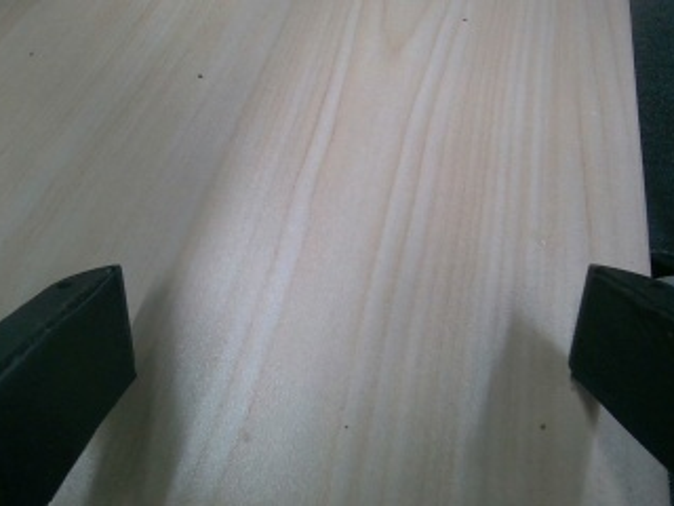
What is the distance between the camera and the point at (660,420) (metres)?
0.070 metres
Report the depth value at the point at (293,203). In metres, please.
0.114 metres
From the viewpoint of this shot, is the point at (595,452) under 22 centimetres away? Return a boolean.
True
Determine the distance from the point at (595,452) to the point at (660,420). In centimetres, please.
2.7 centimetres
